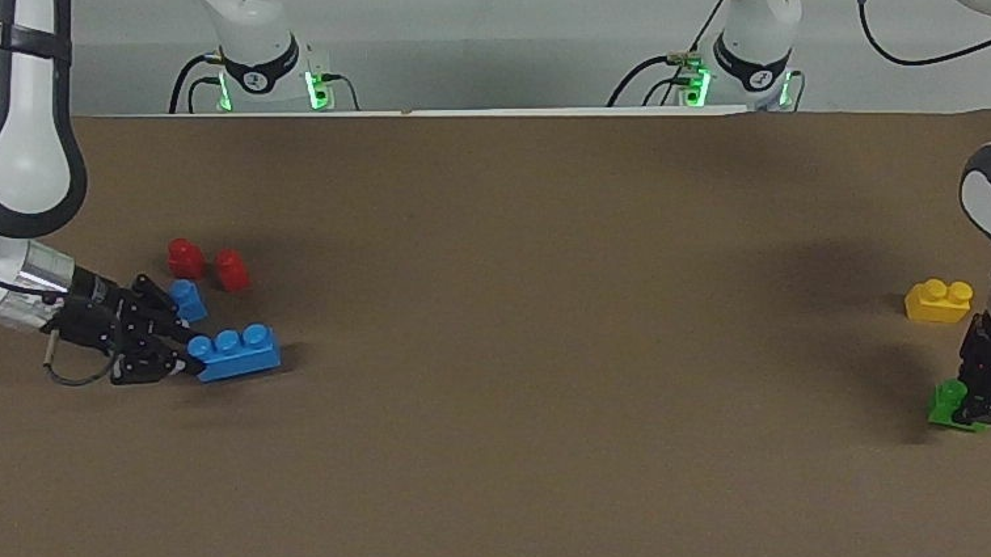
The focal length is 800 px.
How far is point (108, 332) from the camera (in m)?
0.822
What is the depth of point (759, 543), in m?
0.873
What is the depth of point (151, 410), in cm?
94.6
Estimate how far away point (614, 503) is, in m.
0.894
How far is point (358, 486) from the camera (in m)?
0.901
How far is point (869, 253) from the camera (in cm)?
110.1
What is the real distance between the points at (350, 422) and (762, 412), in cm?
49.0
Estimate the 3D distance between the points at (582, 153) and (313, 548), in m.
0.665
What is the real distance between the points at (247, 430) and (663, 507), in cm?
48.6
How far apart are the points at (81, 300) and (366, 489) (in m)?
0.355
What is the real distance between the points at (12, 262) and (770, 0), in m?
1.036
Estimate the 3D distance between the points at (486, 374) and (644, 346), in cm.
20.1
